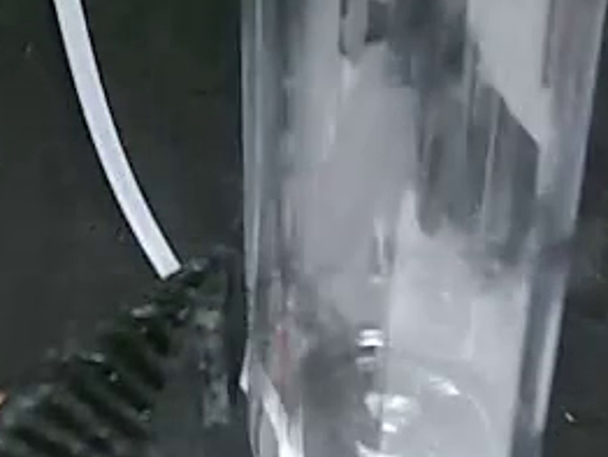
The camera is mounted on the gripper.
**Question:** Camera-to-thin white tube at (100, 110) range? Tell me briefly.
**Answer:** 16.3 centimeters.

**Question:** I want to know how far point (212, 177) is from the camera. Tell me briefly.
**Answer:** Around 16.8 centimeters.

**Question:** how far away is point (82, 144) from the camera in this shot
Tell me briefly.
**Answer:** About 16.7 centimeters from the camera.

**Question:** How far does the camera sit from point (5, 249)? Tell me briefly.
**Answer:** About 17.8 centimeters.

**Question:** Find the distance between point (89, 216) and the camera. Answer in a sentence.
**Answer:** It's about 17.3 centimeters away.

